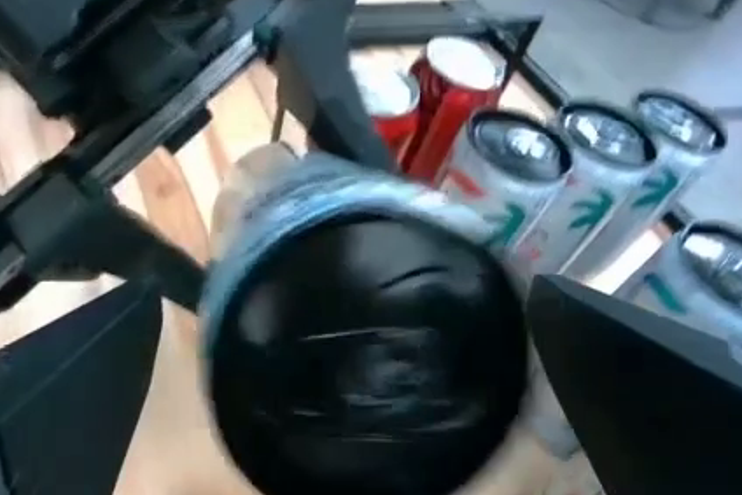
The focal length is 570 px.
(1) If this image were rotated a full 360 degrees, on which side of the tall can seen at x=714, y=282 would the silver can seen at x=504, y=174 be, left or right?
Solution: left
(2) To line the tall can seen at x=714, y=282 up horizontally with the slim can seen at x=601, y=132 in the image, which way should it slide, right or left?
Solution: left
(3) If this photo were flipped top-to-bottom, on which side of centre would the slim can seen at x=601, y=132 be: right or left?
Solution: right
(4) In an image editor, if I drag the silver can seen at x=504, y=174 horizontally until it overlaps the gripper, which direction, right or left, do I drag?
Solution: left
